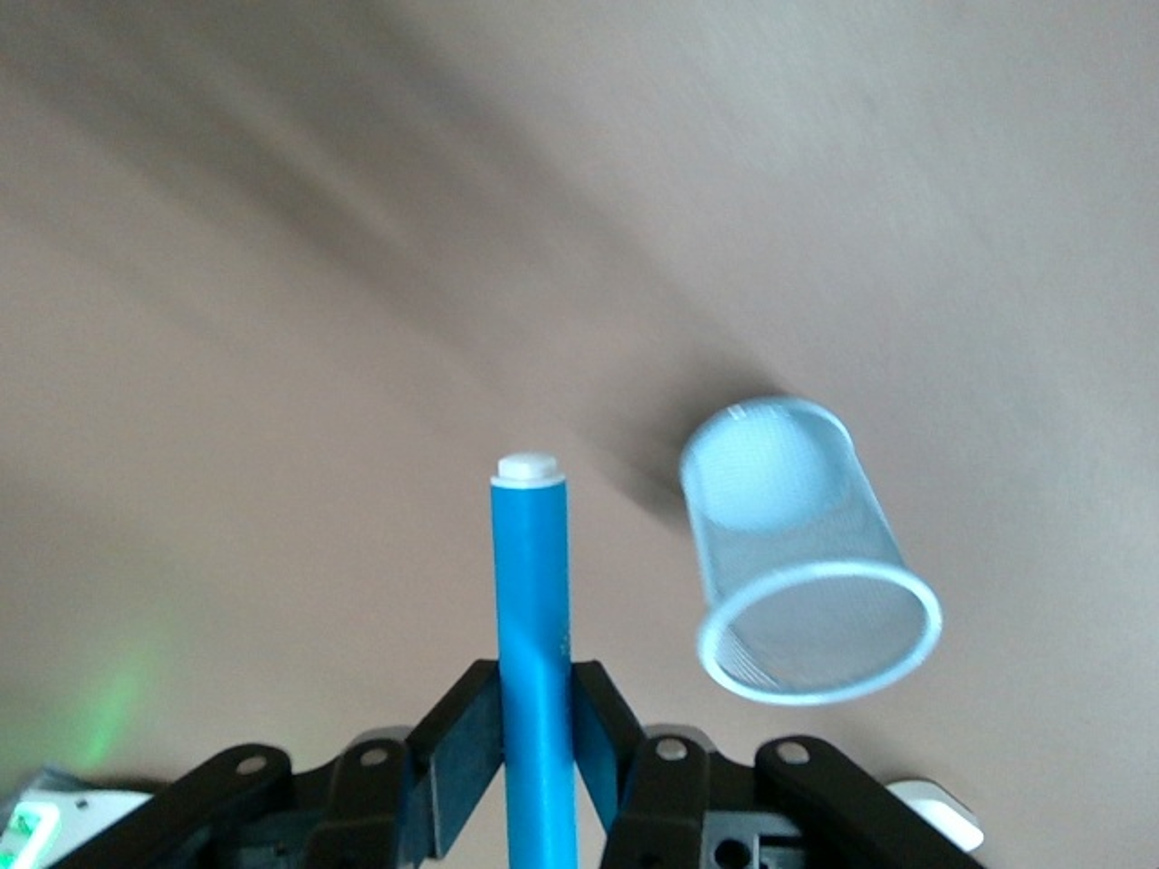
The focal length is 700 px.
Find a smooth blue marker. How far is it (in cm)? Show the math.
Location: (529, 487)
Opposite edges: (500, 662), (569, 660)
Size in pixels = sqrt((569 - 500)**2 + (662 - 660)**2) = 69 px
True size ~ 1.4 cm
Depth = focal length * true size / size in pixels = 700 * 1.4 / 69 = 14.2 cm
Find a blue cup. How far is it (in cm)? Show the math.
Location: (757, 460)
Opposite edges: (708, 422), (854, 695)
Size in pixels = sqrt((854 - 708)**2 + (695 - 422)**2) = 310 px
True size ~ 12.7 cm
Depth = focal length * true size / size in pixels = 700 * 12.7 / 310 = 28.7 cm
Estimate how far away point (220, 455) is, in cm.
32.5
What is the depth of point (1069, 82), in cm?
22.9
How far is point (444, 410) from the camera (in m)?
0.310
